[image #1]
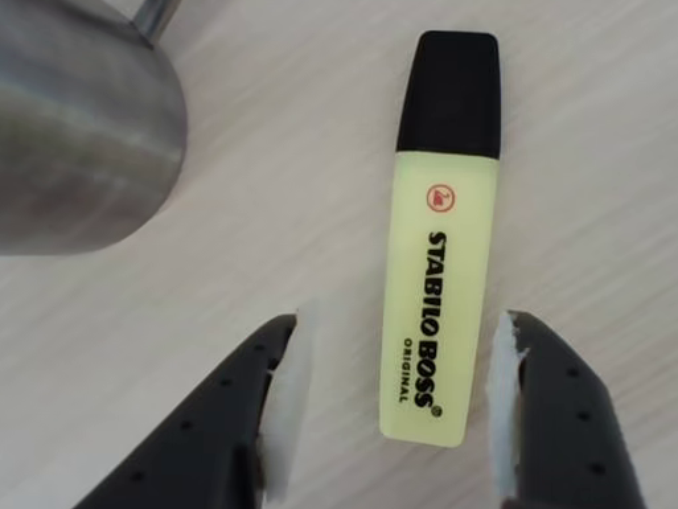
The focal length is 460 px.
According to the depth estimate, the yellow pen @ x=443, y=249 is 13.4 cm from the camera.
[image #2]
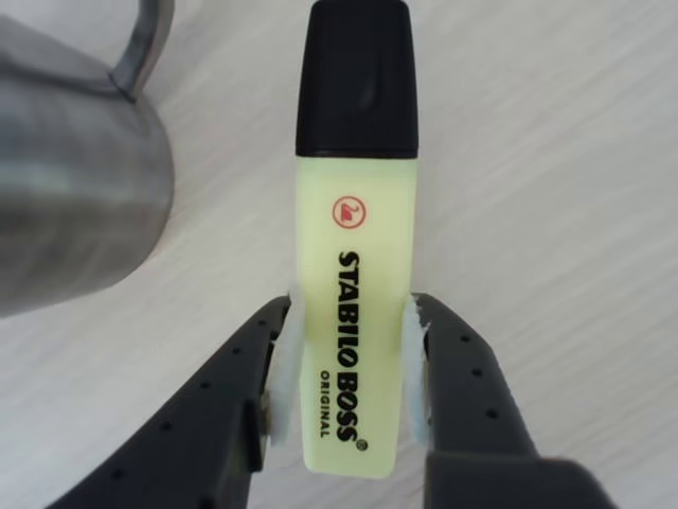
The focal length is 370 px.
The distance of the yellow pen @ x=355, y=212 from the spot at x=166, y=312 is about 10.9 cm.
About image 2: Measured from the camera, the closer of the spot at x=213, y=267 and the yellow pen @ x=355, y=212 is the yellow pen @ x=355, y=212.
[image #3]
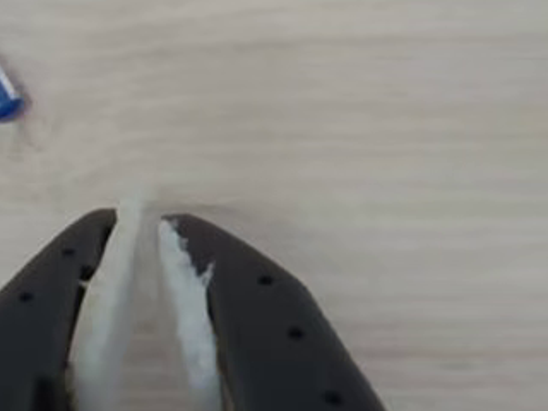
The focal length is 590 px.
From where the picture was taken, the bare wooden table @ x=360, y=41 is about 12.7 cm away.
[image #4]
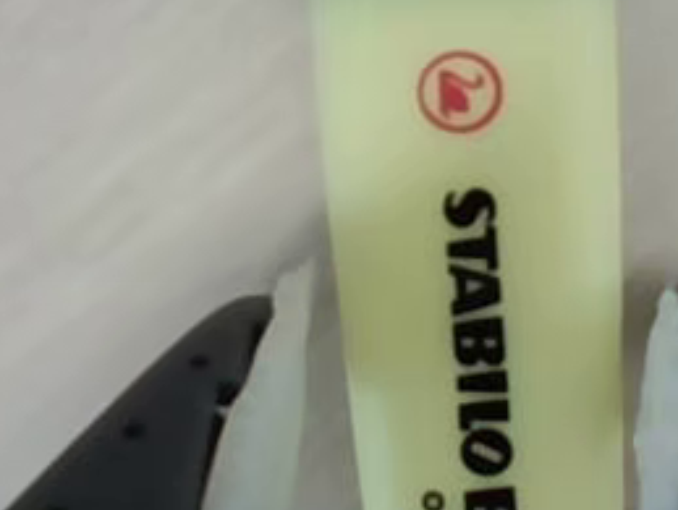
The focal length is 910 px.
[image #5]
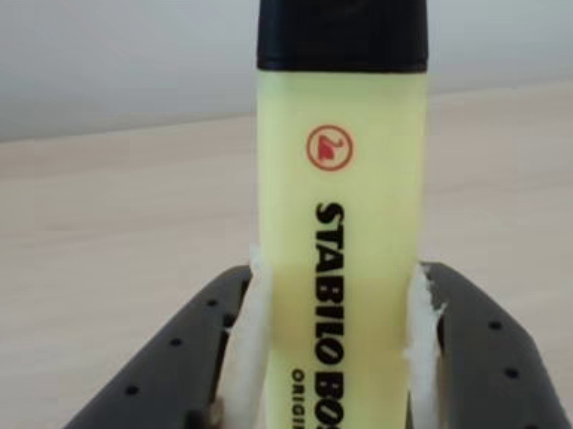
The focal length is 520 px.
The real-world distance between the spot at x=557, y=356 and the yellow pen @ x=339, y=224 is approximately 26.7 cm.
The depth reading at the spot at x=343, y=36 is 10.7 cm.
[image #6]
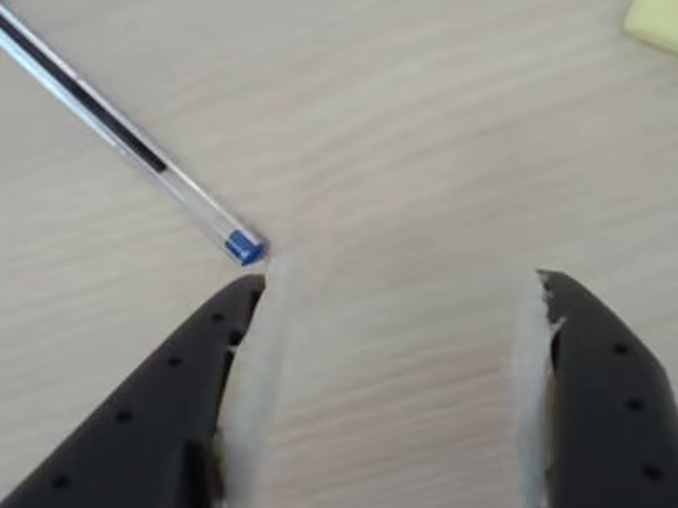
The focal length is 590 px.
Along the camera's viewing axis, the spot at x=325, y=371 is 20.3 cm out.
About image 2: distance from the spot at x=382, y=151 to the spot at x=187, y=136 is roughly 8.6 cm
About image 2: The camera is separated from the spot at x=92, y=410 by 19.2 cm.
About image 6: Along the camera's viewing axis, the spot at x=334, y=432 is 20.6 cm out.
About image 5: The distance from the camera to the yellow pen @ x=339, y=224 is 11.4 cm.
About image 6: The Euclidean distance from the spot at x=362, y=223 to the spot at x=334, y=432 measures 7.4 cm.
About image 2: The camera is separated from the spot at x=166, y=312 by 17.4 cm.
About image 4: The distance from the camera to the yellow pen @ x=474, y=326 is 11.5 cm.
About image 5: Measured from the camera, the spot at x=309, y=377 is 12.2 cm away.
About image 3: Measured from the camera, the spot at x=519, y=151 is 12.9 cm away.
